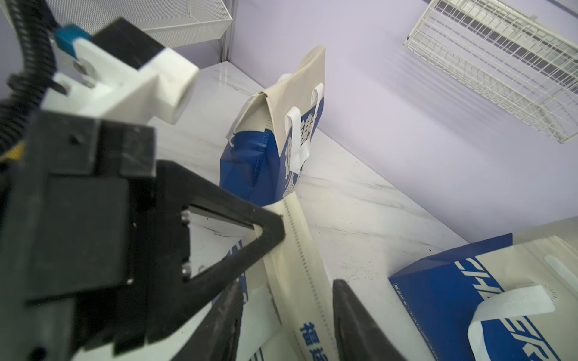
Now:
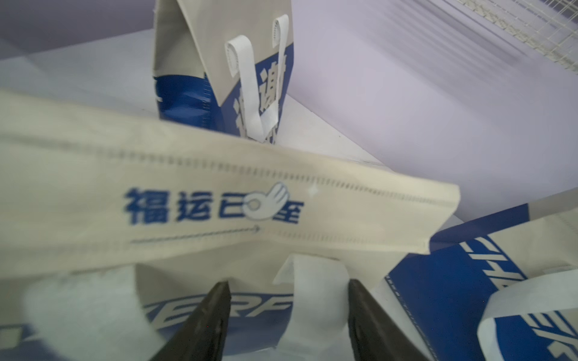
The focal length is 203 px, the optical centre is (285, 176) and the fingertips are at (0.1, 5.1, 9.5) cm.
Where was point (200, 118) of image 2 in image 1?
[256, 157]
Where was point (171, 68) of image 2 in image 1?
[245, 126]
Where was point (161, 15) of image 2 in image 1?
[252, 104]
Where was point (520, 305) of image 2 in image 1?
[498, 312]
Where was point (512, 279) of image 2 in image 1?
[493, 292]
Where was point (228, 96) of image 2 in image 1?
[284, 147]
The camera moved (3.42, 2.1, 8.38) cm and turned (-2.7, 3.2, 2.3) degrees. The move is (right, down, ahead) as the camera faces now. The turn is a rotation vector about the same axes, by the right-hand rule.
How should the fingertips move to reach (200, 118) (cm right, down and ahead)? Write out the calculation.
Match in image 1: (256, 157)
Lens distortion: small
Corrected for the turn = (256, 157) rotated by (2.7, -3.2, -2.3) degrees = (243, 148)
Disparity in x = 243 - 200 = 43 px
Pixels from centre = 243 - 285 = -42 px
Depth = (focal length * move right - pixels from centre * move ahead) / disparity = (203 * 3.42 - (-42) * 8.38) / 43 = (694.26 - (-351.96)) / 43 = 1046.22 / 43 = 24.3 cm
Right of the camera ~ -10.3 cm
Down from the camera ~ -6.5 cm
Offset = (right, down, depth) - fingertips = (-10.3, -6.5, 24.3) - (0.1, 5.1, 9.5) = (-10.4, -11.6, 14.8) cm
Would closing now pinch that exact spot? no
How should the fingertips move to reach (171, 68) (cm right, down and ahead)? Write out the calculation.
Match in image 1: (245, 126)
Lens distortion: small
Corrected for the turn = (245, 126) rotated by (2.7, -3.2, -2.3) degrees = (230, 117)
Disparity in x = 230 - 171 = 59 px
Pixels from centre = 230 - 285 = -55 px
Depth = (focal length * move right - pixels from centre * move ahead) / disparity = (203 * 3.42 - (-55) * 8.38) / 59 = (694.26 - (-460.9)) / 59 = 1155.16 / 59 = 19.6 cm
Right of the camera ~ -11.1 cm
Down from the camera ~ -9.8 cm
Offset = (right, down, depth) - fingertips = (-11.1, -9.8, 19.6) - (0.1, 5.1, 9.5) = (-11.2, -14.9, 10.1) cm
Would closing now pinch that exact spot? no
